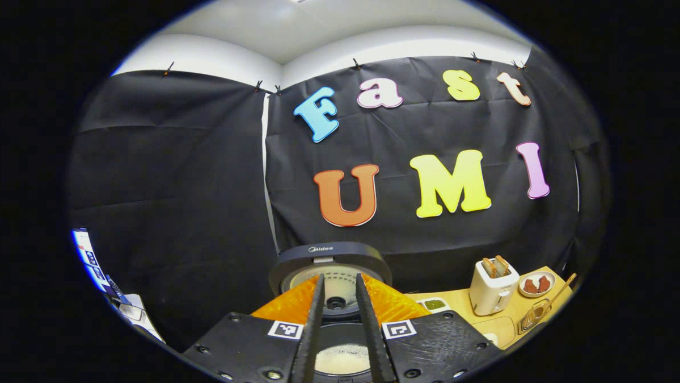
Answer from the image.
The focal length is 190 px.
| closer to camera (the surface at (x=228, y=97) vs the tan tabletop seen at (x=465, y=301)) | The tan tabletop seen at (x=465, y=301) |
